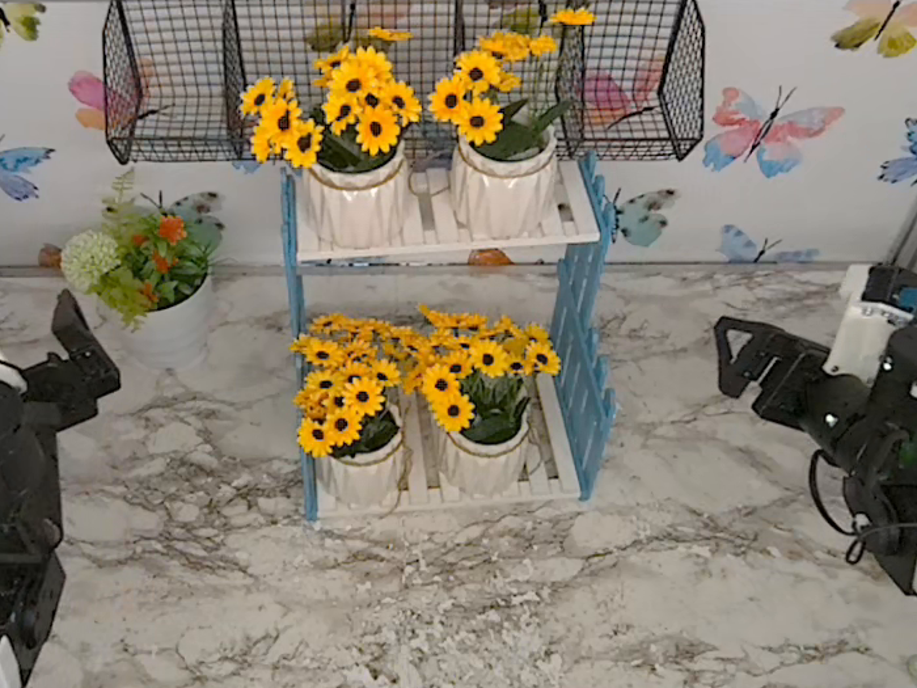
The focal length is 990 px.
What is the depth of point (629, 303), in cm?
120.4
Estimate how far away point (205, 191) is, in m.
1.192
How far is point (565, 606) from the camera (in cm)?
95.4
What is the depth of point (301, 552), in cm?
98.9
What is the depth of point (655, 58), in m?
0.996
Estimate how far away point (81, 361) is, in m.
0.698
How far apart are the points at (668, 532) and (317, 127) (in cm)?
54.4
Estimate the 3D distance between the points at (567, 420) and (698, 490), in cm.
15.3
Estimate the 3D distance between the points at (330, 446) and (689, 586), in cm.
39.2
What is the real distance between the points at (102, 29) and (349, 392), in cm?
40.2
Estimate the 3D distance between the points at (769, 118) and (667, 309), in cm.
24.6
